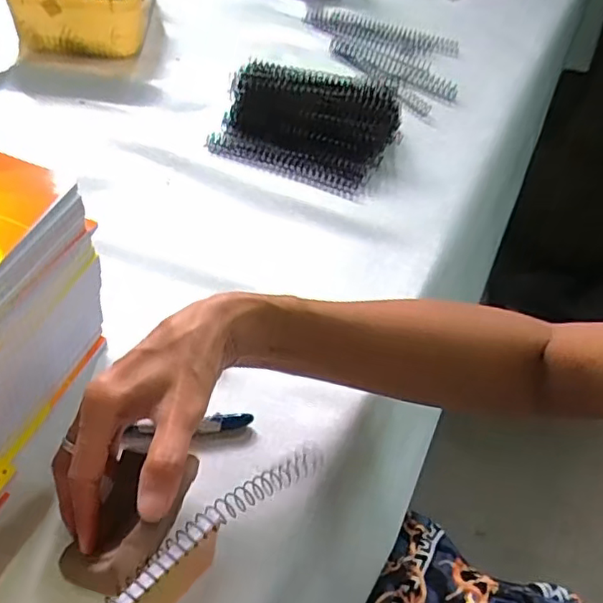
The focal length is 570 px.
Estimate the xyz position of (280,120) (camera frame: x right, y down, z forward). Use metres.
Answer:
(-0.027, -0.172, 0.614)

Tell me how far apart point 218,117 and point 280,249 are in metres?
0.186

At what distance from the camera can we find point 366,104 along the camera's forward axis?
62.2 centimetres

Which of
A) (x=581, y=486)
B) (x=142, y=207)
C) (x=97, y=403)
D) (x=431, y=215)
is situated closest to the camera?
(x=97, y=403)

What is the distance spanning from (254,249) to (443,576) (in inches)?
12.81

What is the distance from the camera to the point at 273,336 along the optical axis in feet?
1.102

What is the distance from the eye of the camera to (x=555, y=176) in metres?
1.516

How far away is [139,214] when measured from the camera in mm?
525

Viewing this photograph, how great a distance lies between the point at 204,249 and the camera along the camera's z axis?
1.711ft

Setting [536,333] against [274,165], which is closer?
[536,333]

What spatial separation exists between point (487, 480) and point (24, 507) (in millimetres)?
1266

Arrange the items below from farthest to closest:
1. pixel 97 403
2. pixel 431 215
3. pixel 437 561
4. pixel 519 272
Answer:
pixel 519 272
pixel 431 215
pixel 437 561
pixel 97 403

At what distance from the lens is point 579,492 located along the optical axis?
1.395 m

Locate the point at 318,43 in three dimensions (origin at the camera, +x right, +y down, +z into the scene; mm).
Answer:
(11, -303, 776)

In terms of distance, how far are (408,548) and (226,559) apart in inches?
8.61

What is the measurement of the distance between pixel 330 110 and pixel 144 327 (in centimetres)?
28.6

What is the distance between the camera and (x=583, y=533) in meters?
1.376

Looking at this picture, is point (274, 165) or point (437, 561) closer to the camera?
point (437, 561)

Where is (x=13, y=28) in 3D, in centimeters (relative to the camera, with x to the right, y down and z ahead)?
(-34.3, -31.4, 69.6)

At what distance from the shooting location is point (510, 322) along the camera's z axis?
15.20 inches

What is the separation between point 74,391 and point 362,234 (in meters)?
0.291

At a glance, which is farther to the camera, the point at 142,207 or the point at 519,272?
the point at 519,272

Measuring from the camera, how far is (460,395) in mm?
384
